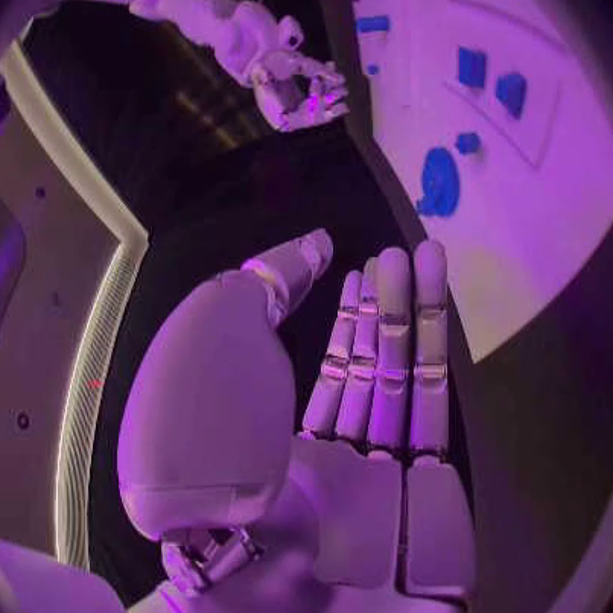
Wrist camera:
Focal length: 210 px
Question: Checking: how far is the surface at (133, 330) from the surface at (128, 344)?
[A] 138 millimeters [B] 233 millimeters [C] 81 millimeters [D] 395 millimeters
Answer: [C]

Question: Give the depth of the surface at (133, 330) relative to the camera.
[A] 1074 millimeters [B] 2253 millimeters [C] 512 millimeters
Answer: [A]

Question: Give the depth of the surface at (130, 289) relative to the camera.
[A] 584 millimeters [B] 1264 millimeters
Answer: [B]

